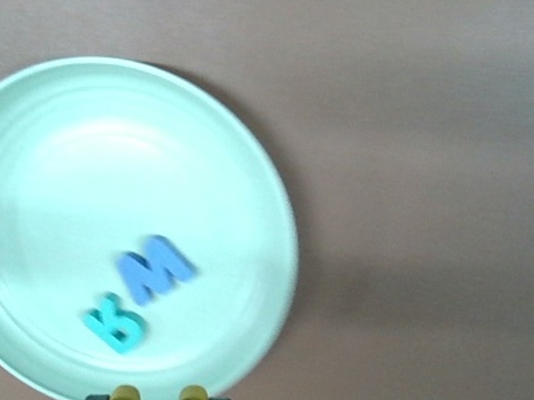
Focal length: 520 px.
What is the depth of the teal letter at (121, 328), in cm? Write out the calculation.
True size ≈ 3.3 cm
Opposite edges: (97, 307), (139, 343)
Size in pixels = √((139 - 97)² + (343 - 307)²) = 55 px
Depth = focal length × true size / size in pixels = 520 × 3.3 / 55 = 31.2 cm
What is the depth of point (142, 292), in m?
0.294
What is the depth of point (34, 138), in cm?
27.7
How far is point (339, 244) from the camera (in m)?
0.279
